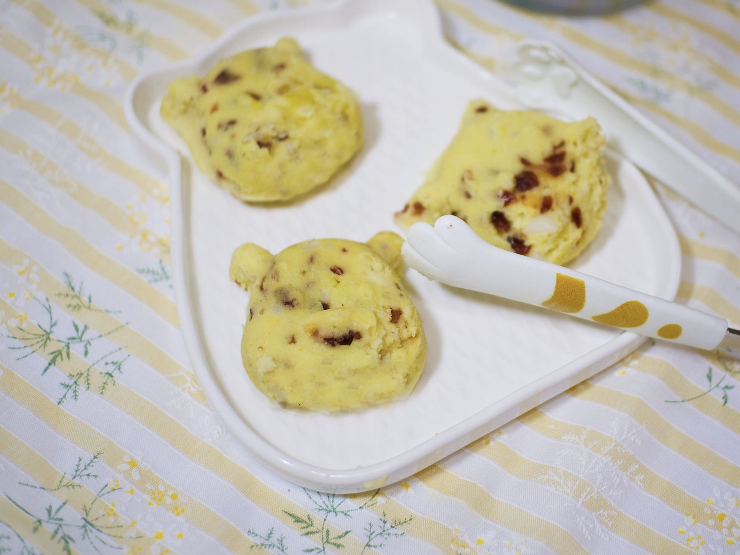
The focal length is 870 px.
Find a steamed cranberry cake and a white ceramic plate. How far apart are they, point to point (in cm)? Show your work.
Steamed cranberry cake: at (519, 182), depth ≈ 25.2 cm
White ceramic plate: at (363, 205), depth ≈ 27.3 cm
Offset in the image plane ≈ 4.8 cm
Depth offset = 27.3 - 25.2 = 2.1 cm
Distance = sqrt(offset in the image plane^2 + depth offset^2) = sqrt(4.8^2 + 2.1^2) = 5.2 cm
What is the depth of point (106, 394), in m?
0.242
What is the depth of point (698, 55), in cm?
32.9
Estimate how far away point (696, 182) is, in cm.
27.4
